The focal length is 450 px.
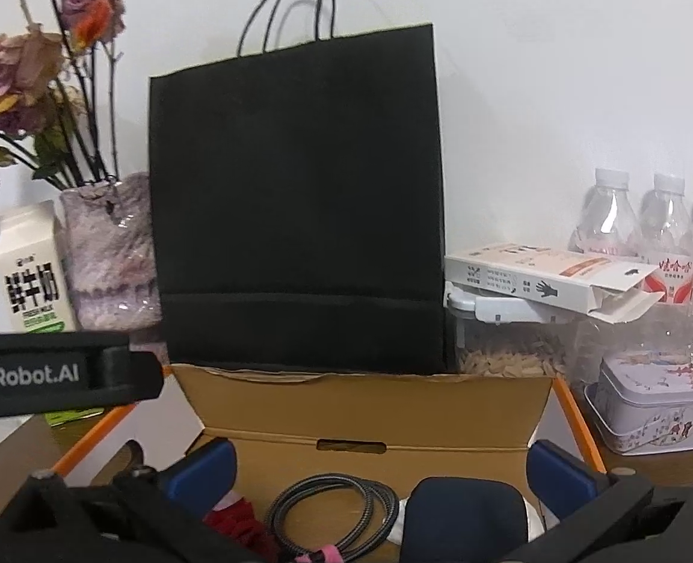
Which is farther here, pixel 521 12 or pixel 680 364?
pixel 521 12

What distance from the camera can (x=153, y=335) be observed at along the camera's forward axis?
41.2 cm

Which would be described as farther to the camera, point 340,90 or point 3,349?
point 340,90

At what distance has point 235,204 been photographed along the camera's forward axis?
345 millimetres

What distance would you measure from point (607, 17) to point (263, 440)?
50.9cm

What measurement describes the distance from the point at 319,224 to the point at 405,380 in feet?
0.432

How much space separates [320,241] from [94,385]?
0.235 metres

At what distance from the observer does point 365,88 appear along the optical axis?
29.1 centimetres

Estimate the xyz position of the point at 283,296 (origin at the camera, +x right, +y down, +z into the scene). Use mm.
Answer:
(-50, 11, 352)

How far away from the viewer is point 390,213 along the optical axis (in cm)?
30.9

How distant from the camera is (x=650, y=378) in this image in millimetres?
293

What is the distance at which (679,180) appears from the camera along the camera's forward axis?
0.322 m

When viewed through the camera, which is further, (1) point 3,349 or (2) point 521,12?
(2) point 521,12

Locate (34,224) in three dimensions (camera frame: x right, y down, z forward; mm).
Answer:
(-319, -69, 374)

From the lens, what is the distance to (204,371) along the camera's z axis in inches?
14.15

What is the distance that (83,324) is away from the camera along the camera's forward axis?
394mm

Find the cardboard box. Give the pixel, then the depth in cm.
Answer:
[364, 403], 33.5 cm

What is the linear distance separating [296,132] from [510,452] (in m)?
0.295
